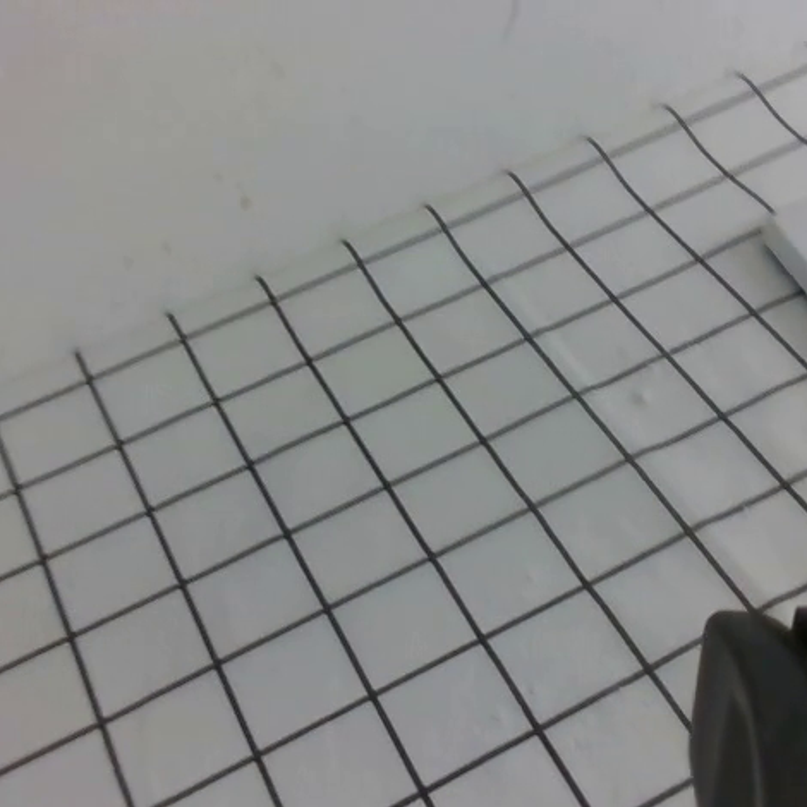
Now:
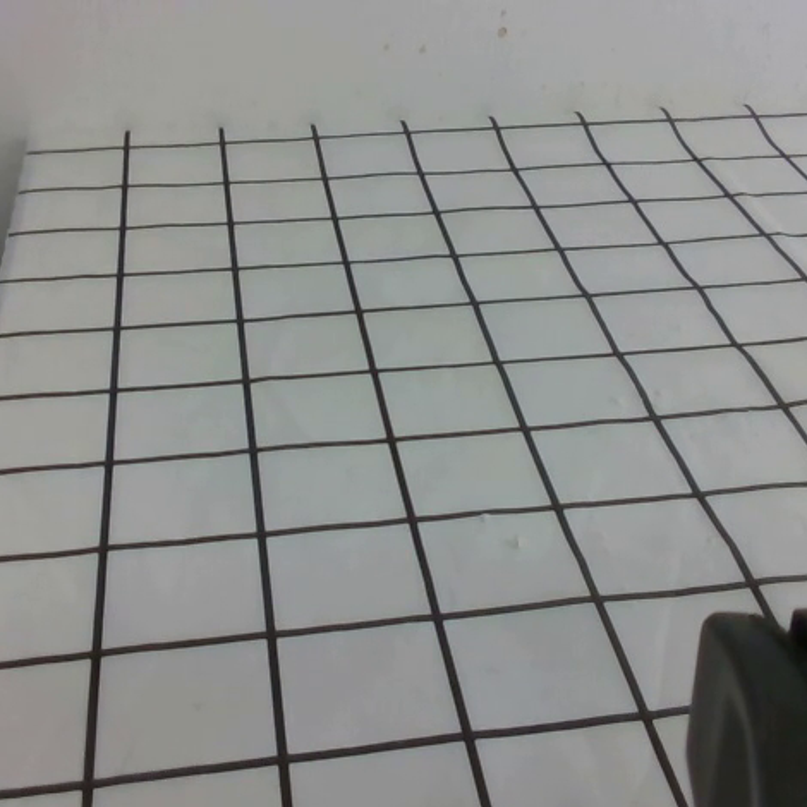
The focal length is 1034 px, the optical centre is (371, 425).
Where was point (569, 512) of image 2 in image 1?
out of view
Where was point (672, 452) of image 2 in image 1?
[559, 760]
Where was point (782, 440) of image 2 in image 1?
[653, 705]
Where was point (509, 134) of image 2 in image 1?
[294, 307]
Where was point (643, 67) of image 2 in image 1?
[408, 192]
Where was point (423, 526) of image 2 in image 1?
out of view
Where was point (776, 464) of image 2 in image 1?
[655, 742]
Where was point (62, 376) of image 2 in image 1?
out of view
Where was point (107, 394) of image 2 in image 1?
out of view
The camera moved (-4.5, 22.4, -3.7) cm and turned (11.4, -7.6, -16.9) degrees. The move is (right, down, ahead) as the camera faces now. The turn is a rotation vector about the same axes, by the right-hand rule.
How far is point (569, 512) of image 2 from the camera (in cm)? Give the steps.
In image 1: out of view, so can't triangulate
Depth ~ 37.9 cm
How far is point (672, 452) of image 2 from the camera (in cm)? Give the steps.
In image 1: (559, 760)
Lens distortion: small
Without the rotation = (559, 760) rotated by (-11.4, 7.6, 16.9) degrees = (576, 1087)
Disparity in y = 1087 - 452 = 635 px
Pixels from centre = 1087 - 425 = 662 px
Depth = (focal length * move down - pixels from centre * move ahead) / disparity = (1034 * 22.4 - 662 * (-3.7)) / 635 = (23161.6 - (-2449.4)) / 635 = 25611 / 635 = 40.3 cm
